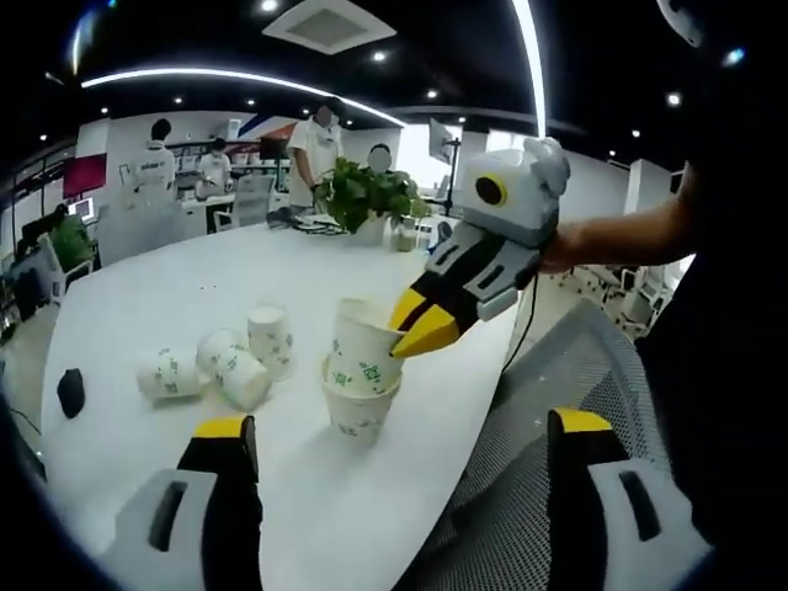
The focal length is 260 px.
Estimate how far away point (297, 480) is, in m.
0.186
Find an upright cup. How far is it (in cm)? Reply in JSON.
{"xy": [355, 413], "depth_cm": 20.2}
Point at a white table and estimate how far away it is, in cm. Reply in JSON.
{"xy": [185, 282], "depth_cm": 49.6}
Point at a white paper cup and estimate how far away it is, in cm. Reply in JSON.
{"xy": [360, 355], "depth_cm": 18.2}
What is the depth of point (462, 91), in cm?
361.2
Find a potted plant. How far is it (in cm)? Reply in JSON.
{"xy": [365, 191], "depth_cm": 79.4}
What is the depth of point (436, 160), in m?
2.089
